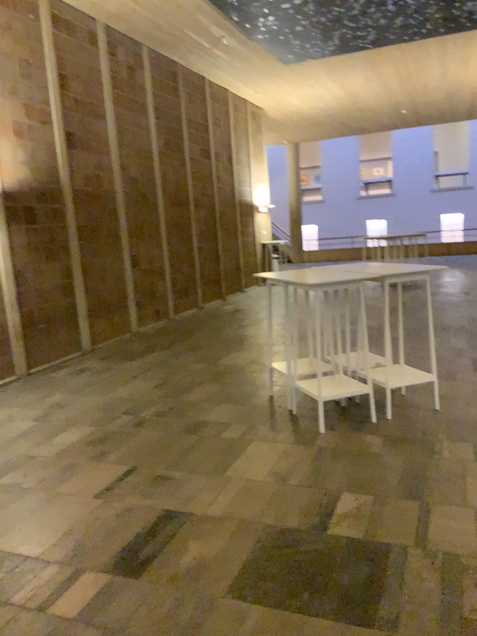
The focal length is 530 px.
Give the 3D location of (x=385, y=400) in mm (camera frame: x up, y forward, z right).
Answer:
(-770, 4562, 1277)

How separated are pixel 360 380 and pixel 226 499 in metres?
1.87

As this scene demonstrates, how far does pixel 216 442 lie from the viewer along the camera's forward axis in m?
4.03

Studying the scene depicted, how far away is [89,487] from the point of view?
11.3 ft

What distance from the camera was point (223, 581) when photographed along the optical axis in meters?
2.42

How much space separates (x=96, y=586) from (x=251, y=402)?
8.27ft

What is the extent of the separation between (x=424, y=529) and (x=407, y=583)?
0.44 meters

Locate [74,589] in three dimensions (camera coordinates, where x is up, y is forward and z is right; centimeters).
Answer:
(-129, 245, -76)

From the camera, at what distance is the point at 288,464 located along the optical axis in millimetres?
3559

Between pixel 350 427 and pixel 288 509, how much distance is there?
1.31 meters

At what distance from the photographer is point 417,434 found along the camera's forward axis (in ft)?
12.8

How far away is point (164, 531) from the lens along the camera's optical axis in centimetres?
286

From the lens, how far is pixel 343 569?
8.03 ft

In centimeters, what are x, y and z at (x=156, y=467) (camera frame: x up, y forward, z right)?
(-109, 367, -56)

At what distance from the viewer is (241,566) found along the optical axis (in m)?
2.52

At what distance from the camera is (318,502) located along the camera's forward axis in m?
3.05
